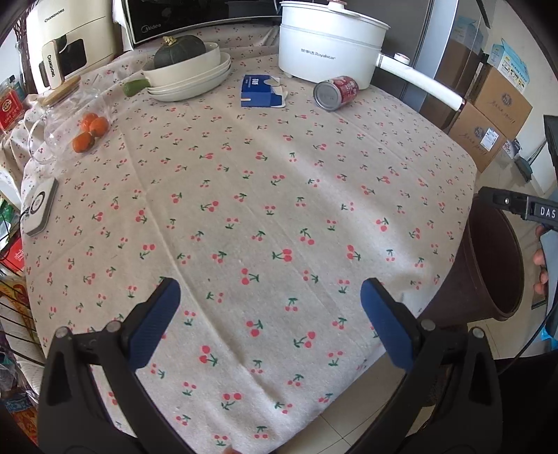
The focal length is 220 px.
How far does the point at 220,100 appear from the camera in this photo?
31.0 centimetres

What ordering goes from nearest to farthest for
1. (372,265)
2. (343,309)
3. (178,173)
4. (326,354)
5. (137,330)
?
1. (137,330)
2. (326,354)
3. (343,309)
4. (372,265)
5. (178,173)

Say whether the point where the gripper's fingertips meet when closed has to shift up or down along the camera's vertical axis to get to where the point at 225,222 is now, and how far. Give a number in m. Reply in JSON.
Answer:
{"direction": "up", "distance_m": 0.032}

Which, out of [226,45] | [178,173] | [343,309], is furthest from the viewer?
[226,45]

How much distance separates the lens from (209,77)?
0.290 meters

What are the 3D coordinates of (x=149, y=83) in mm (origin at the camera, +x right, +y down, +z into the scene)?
(-212, -240, 279)

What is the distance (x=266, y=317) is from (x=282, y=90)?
0.357 meters

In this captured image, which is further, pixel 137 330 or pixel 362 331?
pixel 362 331

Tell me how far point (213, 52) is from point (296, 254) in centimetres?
35.2

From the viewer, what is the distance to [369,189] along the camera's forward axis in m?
0.215

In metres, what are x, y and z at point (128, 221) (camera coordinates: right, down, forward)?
(-0.149, 0.002, 0.192)

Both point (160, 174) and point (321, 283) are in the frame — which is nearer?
point (321, 283)

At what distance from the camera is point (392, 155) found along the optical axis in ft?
0.835

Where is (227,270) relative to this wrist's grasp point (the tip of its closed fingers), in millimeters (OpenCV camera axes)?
(-35, 8, 44)

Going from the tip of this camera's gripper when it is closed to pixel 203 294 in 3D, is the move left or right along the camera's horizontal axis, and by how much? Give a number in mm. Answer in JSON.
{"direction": "left", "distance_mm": 54}

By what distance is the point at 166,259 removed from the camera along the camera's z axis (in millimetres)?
175

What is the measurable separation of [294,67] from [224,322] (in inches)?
17.22

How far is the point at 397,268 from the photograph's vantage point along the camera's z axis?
17.4 cm

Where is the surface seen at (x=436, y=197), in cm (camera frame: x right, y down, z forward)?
(21.6, -2.9, 21.5)

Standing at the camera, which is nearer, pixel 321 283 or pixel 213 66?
pixel 321 283

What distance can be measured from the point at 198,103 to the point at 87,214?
25.1 cm

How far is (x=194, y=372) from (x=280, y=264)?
0.383 feet

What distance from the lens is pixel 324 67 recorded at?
31.5 centimetres

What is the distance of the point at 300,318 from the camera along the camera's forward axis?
0.156 m

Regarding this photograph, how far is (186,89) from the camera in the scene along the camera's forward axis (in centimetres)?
28.8

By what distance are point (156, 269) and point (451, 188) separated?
1.271 feet

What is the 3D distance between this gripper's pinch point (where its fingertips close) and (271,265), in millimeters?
49
